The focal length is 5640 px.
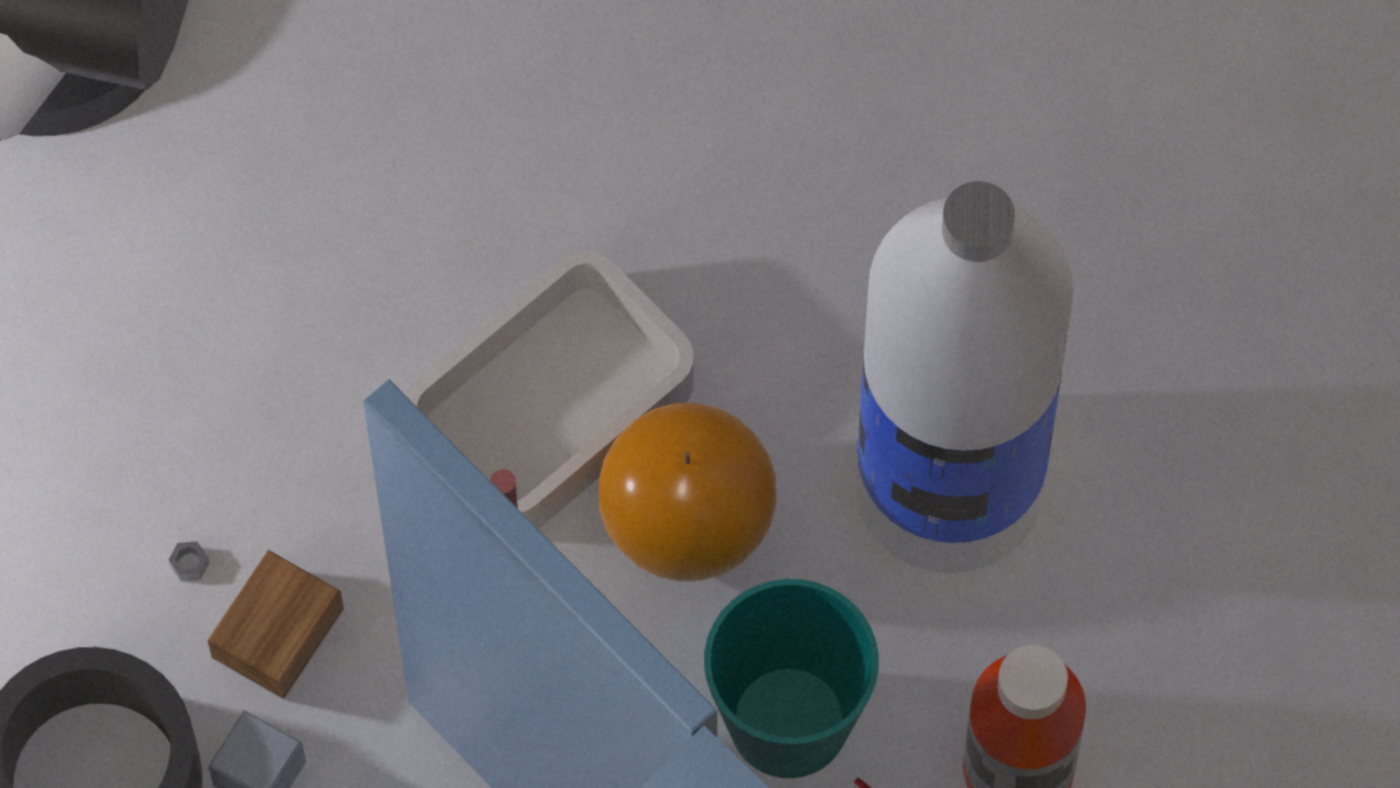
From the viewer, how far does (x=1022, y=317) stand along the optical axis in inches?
94.05

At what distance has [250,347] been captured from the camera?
2.662 metres

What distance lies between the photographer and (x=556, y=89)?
271.3 centimetres

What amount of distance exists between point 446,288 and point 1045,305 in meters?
0.384

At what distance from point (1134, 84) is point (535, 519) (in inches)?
14.44

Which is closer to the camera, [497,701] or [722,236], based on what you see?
[497,701]

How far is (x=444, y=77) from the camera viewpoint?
2.715 metres

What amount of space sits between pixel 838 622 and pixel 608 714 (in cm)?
27.2

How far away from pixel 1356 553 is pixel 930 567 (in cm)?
19.9

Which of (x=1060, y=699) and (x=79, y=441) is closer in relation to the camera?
(x=1060, y=699)

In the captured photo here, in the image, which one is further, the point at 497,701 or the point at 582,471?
the point at 582,471

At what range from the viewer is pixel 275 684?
101.56 inches

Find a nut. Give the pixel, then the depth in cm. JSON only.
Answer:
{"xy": [184, 550], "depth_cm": 261.8}

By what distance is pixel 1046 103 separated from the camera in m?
2.709

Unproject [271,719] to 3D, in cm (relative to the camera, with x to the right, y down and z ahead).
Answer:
(-19.7, 15.0, 259.2)

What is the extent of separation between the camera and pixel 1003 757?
8.193ft

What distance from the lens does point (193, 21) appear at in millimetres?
2727

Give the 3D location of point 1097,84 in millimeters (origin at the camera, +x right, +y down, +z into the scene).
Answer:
(191, -149, 2713)
